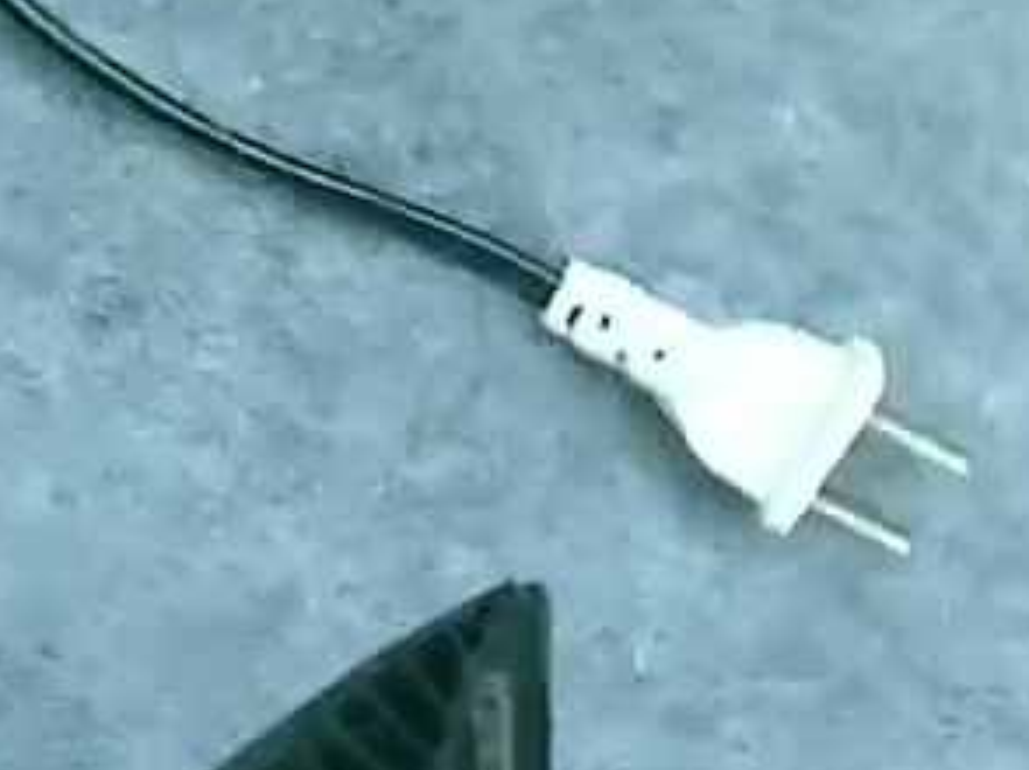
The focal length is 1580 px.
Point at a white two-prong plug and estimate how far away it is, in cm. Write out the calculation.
Location: (764, 400)
Edge pixels: (697, 453), (805, 333)
Apparent span = sqrt((805 - 697)**2 + (453 - 333)**2) = 161 px
Real span ~ 1.9 cm
Distance from the camera = focal length * real span / apparent span = 1580 * 1.9 / 161 = 18.6 cm
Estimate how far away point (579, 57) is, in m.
0.18
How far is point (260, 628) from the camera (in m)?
0.20
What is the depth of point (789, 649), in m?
0.20
